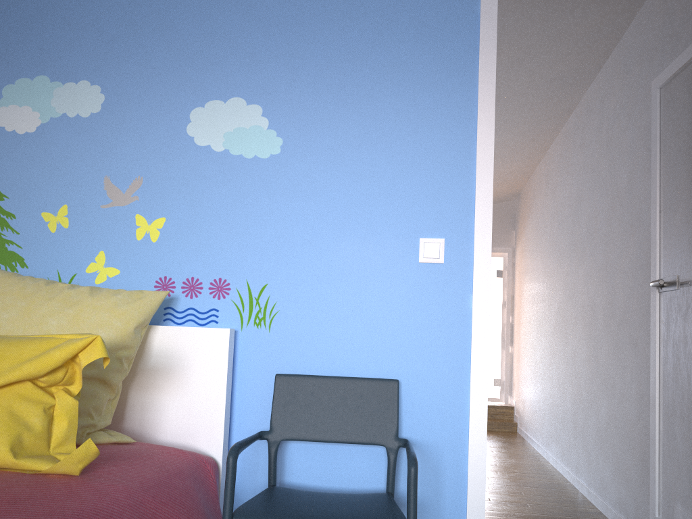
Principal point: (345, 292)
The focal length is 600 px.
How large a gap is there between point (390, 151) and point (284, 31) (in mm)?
567

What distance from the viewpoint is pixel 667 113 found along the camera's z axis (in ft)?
8.86

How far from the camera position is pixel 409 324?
6.31 feet

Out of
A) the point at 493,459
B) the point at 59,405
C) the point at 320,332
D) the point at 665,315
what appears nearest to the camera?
the point at 59,405

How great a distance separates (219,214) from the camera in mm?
2035

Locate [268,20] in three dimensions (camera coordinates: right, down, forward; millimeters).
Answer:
(-267, -939, 2068)

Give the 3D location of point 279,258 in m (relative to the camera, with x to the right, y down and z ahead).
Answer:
(-0.22, -0.11, 1.99)

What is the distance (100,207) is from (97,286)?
0.92ft

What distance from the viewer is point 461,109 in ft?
6.43

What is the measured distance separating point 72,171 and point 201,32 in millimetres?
669

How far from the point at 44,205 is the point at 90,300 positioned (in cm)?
56

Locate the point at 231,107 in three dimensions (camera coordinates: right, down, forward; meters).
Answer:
(-0.39, -0.64, 2.06)

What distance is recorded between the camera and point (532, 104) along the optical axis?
15.8 feet

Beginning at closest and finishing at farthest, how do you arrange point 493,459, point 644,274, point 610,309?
point 644,274 < point 610,309 < point 493,459

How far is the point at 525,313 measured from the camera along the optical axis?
7255 millimetres

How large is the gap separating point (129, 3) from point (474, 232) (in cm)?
147

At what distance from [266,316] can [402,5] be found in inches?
44.8

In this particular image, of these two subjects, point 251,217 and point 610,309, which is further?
point 610,309

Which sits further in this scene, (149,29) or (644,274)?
(644,274)

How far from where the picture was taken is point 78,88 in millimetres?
2140

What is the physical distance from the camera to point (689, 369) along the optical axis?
2419 mm

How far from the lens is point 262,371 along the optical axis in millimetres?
1970

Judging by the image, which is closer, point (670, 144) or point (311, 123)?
point (311, 123)
